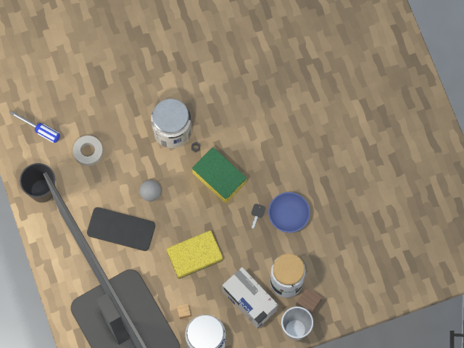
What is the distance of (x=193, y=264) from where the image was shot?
3.316 m

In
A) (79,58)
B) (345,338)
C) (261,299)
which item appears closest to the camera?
(261,299)

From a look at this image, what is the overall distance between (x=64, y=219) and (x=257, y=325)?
18.70 inches

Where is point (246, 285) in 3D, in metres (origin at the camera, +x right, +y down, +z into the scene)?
(0.030, 0.238, 3.257)

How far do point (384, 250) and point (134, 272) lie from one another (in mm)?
552

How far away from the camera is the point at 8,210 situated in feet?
13.298

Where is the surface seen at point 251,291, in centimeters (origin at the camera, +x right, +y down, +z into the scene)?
(4.3, 25.1, 325.4)

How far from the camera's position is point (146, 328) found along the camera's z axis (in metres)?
3.293

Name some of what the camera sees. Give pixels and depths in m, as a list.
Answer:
- jar (287, 275): 3.194 m
- cup (37, 182): 3.389 m

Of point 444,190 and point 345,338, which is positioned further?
point 345,338

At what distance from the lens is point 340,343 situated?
12.986 feet

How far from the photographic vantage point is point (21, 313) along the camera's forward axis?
13.050 ft

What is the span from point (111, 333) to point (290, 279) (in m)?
0.415

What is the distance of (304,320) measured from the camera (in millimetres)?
3277

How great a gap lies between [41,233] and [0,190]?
0.741 metres

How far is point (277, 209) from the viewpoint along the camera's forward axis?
337.1 centimetres

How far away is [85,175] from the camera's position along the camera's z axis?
339.8 centimetres

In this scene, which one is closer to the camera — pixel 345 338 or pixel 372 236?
pixel 372 236
